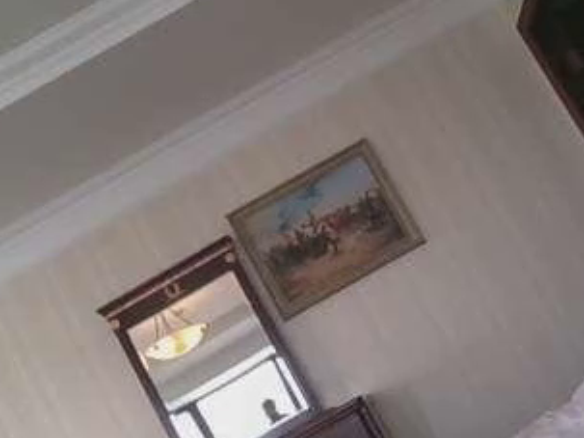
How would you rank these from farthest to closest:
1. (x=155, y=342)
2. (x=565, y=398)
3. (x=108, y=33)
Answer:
(x=155, y=342) > (x=565, y=398) > (x=108, y=33)

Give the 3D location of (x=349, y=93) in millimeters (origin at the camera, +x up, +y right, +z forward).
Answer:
(627, 302, 3903)

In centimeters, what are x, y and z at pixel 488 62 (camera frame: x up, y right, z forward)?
(78.7, 99.6, 382.0)

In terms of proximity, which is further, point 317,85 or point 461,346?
point 317,85

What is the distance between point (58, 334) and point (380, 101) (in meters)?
1.981

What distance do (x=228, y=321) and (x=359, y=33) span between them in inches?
62.49

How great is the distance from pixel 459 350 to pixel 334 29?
1679 millimetres

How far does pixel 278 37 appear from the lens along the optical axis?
3640 mm

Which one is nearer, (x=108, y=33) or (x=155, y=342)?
(x=108, y=33)

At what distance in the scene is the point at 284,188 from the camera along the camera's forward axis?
384.3 centimetres

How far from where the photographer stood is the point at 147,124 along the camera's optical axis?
12.337 ft

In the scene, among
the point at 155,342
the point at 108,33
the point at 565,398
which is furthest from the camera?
the point at 155,342

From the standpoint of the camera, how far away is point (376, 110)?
3859 mm

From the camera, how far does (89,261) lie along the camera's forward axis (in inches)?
154.72

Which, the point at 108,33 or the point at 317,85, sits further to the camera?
the point at 317,85

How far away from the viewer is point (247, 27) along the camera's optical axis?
11.324ft

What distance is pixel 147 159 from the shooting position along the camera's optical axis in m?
3.980

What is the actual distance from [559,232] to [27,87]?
2.404 m

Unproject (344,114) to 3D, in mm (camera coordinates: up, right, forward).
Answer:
(518, 272, 3883)

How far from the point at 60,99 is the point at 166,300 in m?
1.069

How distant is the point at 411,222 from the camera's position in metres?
3.702

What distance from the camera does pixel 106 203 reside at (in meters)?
3.979

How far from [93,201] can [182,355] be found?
0.920 metres
